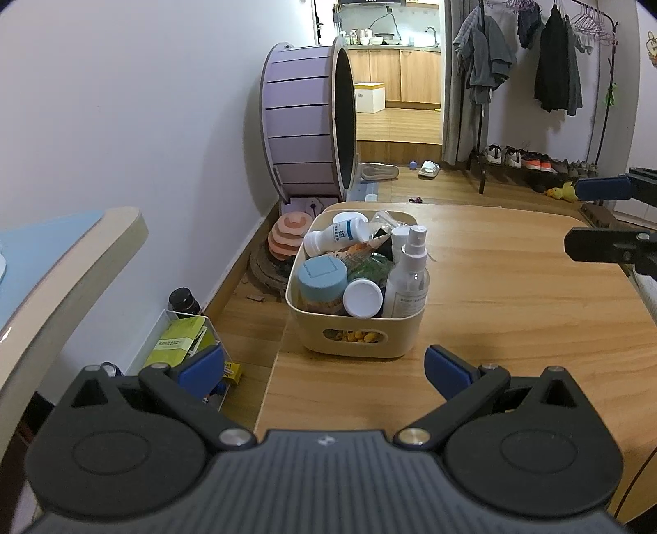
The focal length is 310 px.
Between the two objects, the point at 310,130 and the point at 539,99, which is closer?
the point at 310,130

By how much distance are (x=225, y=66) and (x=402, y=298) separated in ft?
3.690

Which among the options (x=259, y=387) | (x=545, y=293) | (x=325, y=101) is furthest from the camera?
(x=325, y=101)

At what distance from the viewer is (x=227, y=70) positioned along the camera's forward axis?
0.927 m

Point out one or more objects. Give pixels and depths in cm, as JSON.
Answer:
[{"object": "bin", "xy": [357, 329], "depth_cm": 27.3}, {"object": "tabletop", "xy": [513, 296], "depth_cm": 35.8}]

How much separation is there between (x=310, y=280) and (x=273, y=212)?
127.8 cm

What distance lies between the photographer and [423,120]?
8.277 ft

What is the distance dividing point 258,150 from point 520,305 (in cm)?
126.8

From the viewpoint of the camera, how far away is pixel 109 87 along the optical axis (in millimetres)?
469

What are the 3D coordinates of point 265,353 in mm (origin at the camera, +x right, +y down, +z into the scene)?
(-198, 255, 971)

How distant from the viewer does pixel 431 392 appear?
274 millimetres

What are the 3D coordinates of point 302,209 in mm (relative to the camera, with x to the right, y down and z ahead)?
(-100, -294, 1340)

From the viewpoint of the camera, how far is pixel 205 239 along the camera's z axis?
0.987 metres

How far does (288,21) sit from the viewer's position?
137.3 centimetres

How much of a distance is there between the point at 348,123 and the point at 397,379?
1.661 m

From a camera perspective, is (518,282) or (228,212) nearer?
(518,282)

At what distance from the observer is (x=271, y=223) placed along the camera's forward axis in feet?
4.831

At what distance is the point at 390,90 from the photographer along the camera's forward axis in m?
2.979
